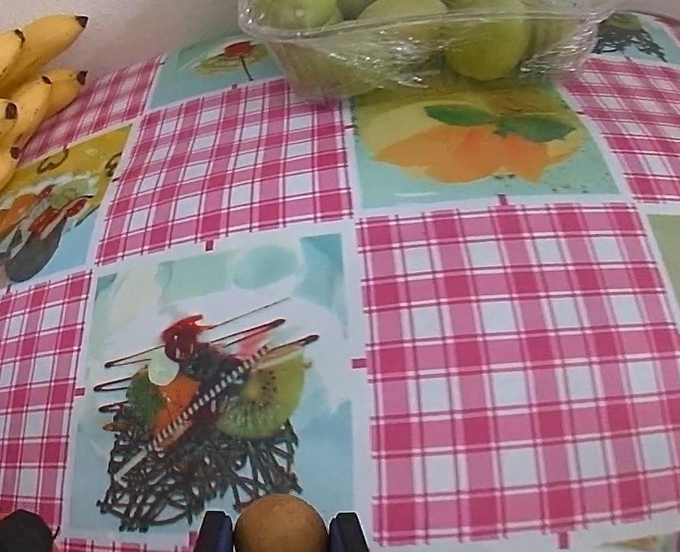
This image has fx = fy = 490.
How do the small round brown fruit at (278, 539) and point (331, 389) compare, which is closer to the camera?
small round brown fruit at (278, 539)

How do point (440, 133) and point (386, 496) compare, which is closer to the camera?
point (386, 496)

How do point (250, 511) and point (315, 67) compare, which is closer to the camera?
point (250, 511)

